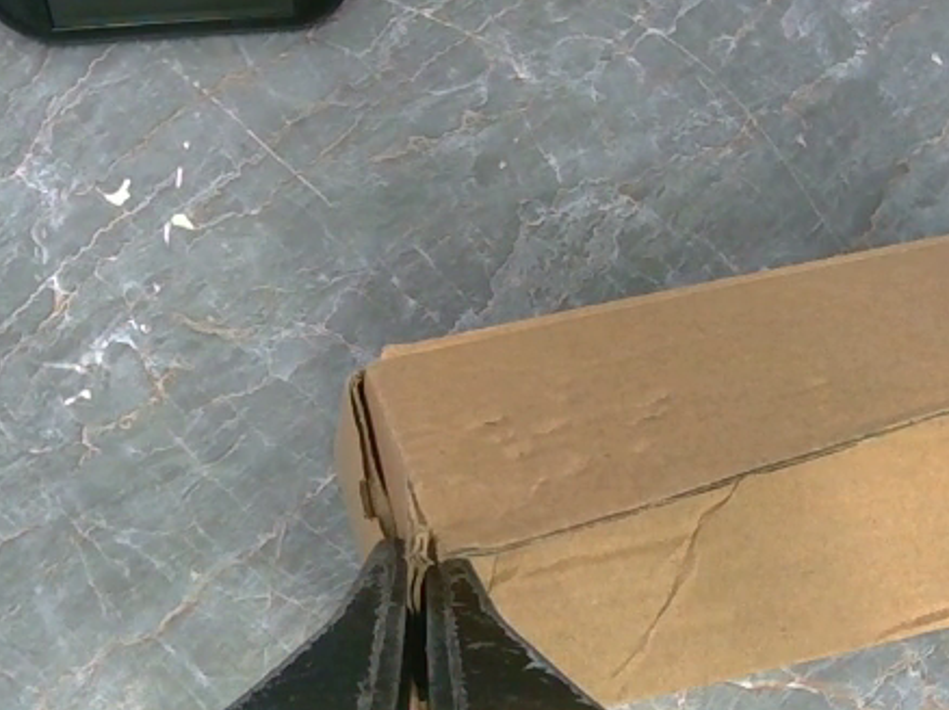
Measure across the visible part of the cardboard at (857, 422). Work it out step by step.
Actual span ≈ 6.5 cm
Endpoints: (825, 262), (902, 637)
Apparent span = √((902 - 825)² + (637 - 262)²) = 383 px
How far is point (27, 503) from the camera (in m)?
0.32
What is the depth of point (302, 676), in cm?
9.2
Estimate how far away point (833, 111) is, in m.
0.37
